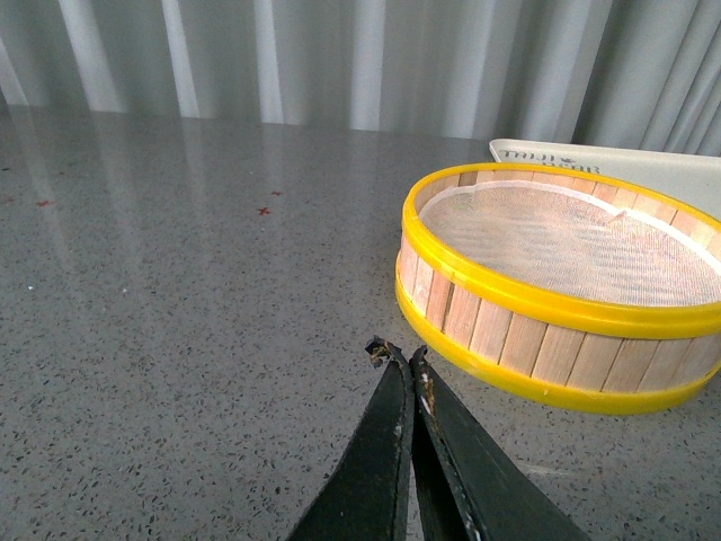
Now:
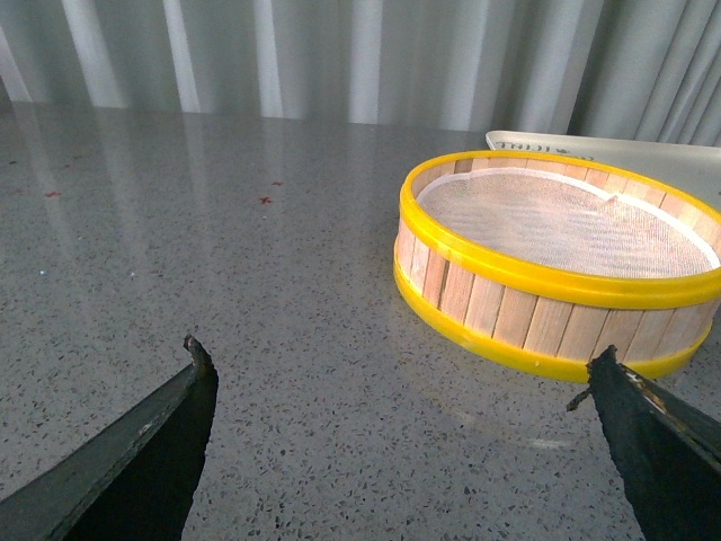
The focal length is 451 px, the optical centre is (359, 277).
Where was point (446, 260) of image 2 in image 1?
[451, 283]
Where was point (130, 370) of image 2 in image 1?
[118, 396]
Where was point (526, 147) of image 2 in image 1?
[530, 155]
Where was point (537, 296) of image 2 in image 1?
[547, 324]
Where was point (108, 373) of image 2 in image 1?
[95, 400]
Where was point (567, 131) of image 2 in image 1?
[572, 137]
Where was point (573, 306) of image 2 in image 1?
[585, 334]
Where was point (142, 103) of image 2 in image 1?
[140, 107]
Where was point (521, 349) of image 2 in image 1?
[528, 377]
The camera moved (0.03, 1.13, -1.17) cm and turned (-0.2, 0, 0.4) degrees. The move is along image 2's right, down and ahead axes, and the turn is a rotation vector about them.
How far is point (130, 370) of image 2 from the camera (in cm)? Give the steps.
Match in image 1: (118, 396)
Lens distortion: small
Corrected for the turn = (118, 396) rotated by (0.2, 0, -0.4) degrees = (119, 396)
Parallax in y = 396 − 370 = 26 px
Pixels from centre = 396 − 277 = 119 px
Depth = (focal length × move down − pixels from centre × move ahead) ÷ parallax = (451 × 1.13 − 119 × (-1.17)) ÷ 26 = (509.63 − (-139.23)) ÷ 26 = 648.86 ÷ 26 = 25.0 cm
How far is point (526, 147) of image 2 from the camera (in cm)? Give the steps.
Match in image 1: (530, 155)
Lens distortion: small
Corrected for the turn = (530, 155) rotated by (0.2, 0, -0.4) degrees = (529, 152)
Parallax in y = 152 − 147 = 5 px, too small to triangulate
Depth by eye ≈ 68.0 cm
